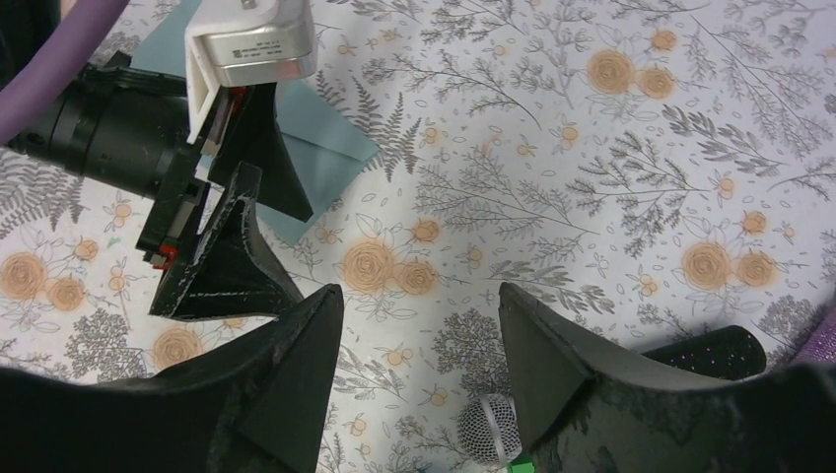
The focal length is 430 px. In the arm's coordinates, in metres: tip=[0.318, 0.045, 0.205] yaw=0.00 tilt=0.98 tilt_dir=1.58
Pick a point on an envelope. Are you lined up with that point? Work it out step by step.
Envelope: pixel (332, 150)
Going straight down, the gripper lands at: (425, 288)
Offset right in the image ≈ -0.078 m
Offset up in the image ≈ 0.116 m
Image right, in the arm's axes = (cos(yaw), sin(yaw)) = (cos(0.00), sin(0.00)) = (1.000, 0.000)
Image up, in the arm's axes = (-sin(yaw), cos(yaw)) = (0.000, 1.000)
Move = offset right × image right + offset up × image up = -0.078 × (1.000, 0.000) + 0.116 × (0.000, 1.000) = (-0.078, 0.116) m
Target = tip + move = (0.318, 0.045) + (-0.078, 0.116) = (0.240, 0.161) m
Distance to move = √((-0.078)² + 0.116²) = 0.140 m
Lined up (within 0.02 m)? 0.140 ≥ 0.02, so no
